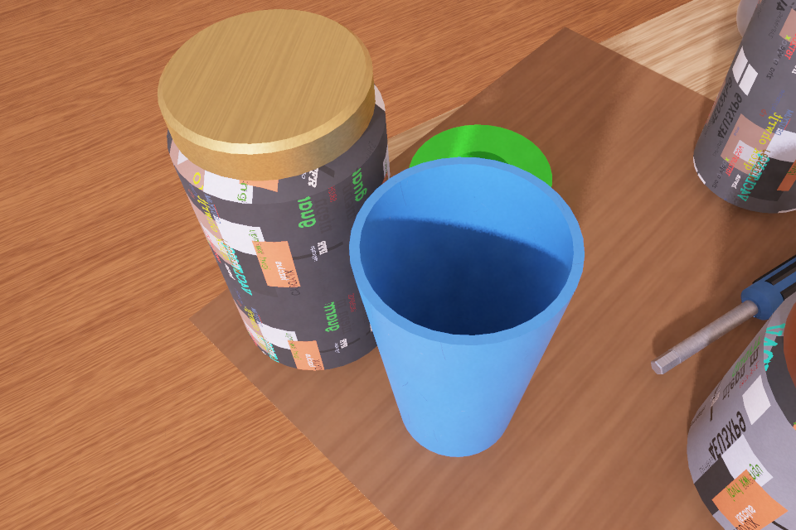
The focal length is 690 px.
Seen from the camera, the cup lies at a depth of 259 mm.
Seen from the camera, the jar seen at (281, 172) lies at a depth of 198 mm.
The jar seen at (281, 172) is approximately 65 mm in width.
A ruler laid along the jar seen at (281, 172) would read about 143 mm.
